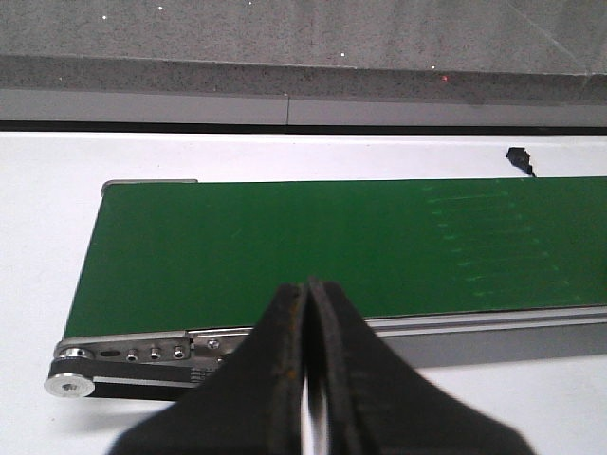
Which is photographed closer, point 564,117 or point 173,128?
point 173,128

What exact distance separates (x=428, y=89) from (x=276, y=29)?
209 mm

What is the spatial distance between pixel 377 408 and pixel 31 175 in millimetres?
534

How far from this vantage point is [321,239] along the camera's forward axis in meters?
0.374

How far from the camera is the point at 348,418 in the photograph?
0.213 feet

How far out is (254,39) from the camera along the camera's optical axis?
0.576 meters

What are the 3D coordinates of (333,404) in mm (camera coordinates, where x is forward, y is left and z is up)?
(70, -4, -30)

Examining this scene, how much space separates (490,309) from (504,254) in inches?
2.39

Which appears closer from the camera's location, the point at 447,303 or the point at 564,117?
the point at 447,303

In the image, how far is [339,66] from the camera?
1.783 feet

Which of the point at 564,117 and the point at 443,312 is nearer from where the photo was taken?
the point at 443,312

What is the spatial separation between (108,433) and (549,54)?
2.148 ft

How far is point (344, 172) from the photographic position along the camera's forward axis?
555 mm

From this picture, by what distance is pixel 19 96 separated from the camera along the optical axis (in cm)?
53.4

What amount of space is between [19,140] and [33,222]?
148mm

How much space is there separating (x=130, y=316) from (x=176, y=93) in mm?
319

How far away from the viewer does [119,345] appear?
294 millimetres

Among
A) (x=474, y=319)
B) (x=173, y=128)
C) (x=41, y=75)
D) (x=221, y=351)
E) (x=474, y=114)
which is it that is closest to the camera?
(x=221, y=351)

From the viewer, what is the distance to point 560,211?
42.2 cm

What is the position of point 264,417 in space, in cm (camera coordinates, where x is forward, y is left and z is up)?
(6.2, 0.5, -2.8)

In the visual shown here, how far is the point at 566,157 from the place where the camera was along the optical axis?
61.4 centimetres

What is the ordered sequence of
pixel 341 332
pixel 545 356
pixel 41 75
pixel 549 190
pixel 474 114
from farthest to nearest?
pixel 474 114 → pixel 41 75 → pixel 549 190 → pixel 545 356 → pixel 341 332

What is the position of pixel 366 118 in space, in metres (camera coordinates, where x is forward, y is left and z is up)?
(0.610, -0.082, 0.115)
